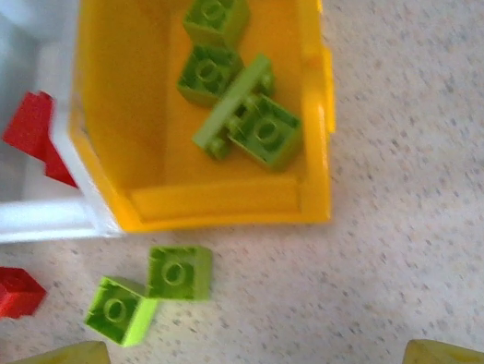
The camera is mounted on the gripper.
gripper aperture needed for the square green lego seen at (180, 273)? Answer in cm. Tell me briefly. The square green lego seen at (180, 273): about 3.7 cm.
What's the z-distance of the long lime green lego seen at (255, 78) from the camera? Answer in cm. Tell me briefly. It's 20.3 cm away.
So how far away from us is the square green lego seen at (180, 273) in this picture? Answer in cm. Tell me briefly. 21.2 cm, roughly.
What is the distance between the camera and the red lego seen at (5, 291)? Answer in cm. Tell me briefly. Roughly 22.5 cm.
